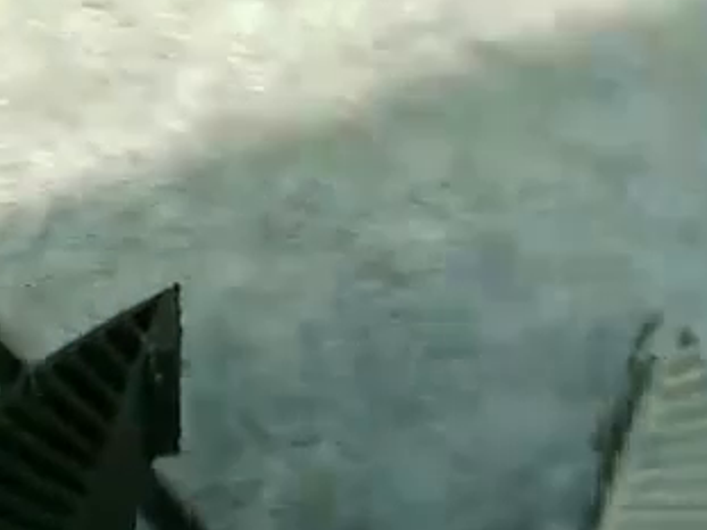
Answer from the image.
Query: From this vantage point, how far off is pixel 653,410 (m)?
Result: 0.106 m
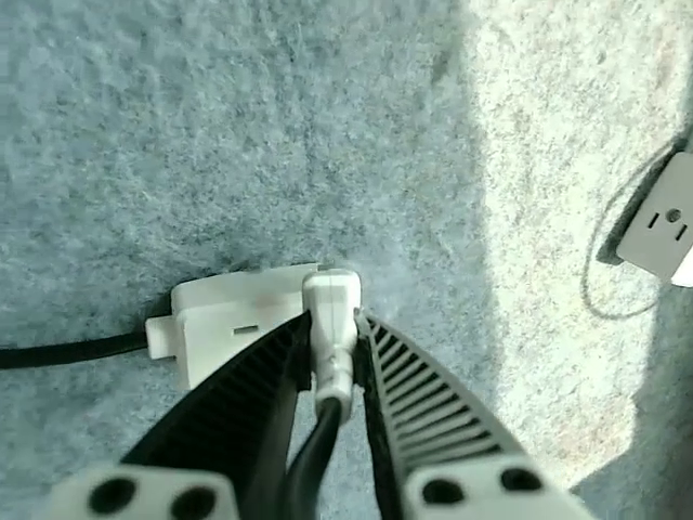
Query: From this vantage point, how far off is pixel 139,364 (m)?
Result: 0.150 m
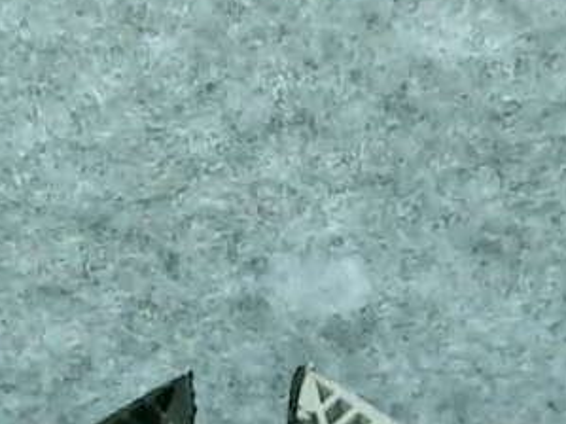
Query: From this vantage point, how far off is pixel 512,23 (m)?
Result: 0.142 m
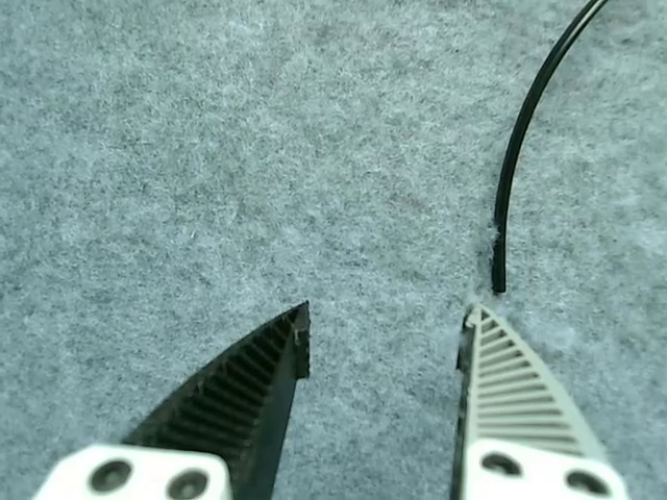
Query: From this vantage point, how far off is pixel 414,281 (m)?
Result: 0.162 m
